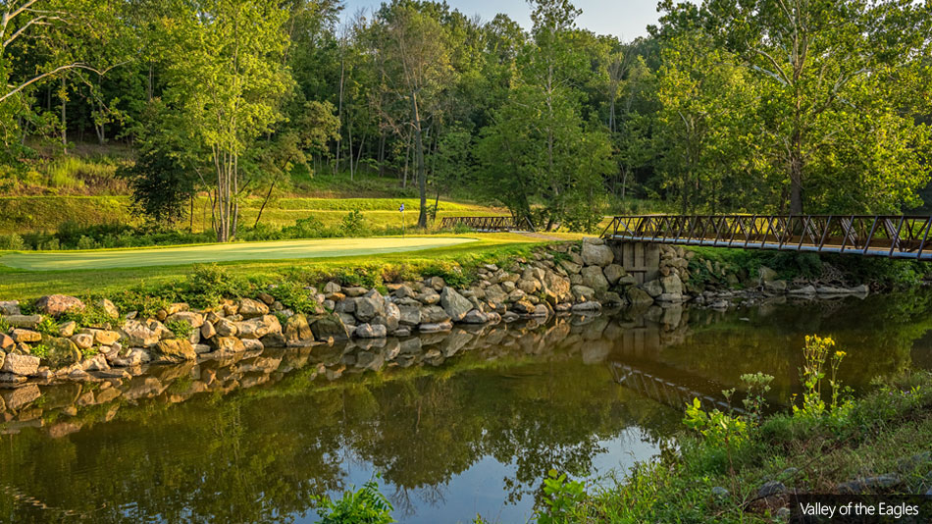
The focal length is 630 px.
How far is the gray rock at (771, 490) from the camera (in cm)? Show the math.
Endpoints: (757, 492), (785, 486)
Actual span ≈ 25.4 cm
Span in pixels = √((785 - 757)² + (492 - 486)²) = 29 px
Distance from the camera = focal length · actual span / span in pixels = 630 · 25.4 / 29 = 551.8 cm
